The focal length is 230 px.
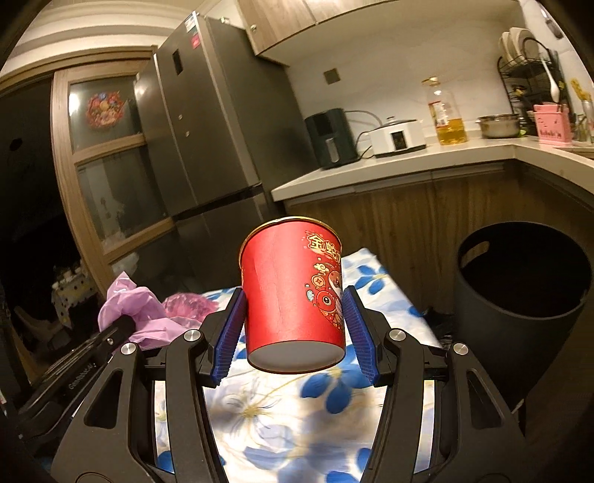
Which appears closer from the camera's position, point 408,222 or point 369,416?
point 369,416

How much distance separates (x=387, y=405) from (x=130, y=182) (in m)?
1.534

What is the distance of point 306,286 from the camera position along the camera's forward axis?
0.354ft

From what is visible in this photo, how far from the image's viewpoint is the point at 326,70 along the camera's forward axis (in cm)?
108.8

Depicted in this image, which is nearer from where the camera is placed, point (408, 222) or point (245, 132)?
point (408, 222)

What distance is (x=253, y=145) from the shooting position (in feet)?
2.889

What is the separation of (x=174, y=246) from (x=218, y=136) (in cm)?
85.2

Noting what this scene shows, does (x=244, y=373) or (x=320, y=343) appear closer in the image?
(x=320, y=343)

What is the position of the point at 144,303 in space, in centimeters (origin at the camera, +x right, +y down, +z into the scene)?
(-12.9, 5.8, 15.8)

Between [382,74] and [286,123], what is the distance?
637mm

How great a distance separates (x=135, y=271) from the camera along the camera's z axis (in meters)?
1.083

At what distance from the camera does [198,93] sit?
75.9cm

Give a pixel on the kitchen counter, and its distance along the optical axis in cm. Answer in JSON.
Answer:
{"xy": [408, 163], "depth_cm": 65.7}

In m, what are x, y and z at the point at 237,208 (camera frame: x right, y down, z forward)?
(-0.235, -0.114, 0.922)

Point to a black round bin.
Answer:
[520, 297]

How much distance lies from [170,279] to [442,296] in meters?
1.528

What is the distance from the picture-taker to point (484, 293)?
0.284 meters

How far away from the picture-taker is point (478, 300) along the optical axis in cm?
16.3

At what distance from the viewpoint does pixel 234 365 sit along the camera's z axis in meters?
0.279

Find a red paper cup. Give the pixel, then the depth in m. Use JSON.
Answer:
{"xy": [293, 297], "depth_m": 0.103}
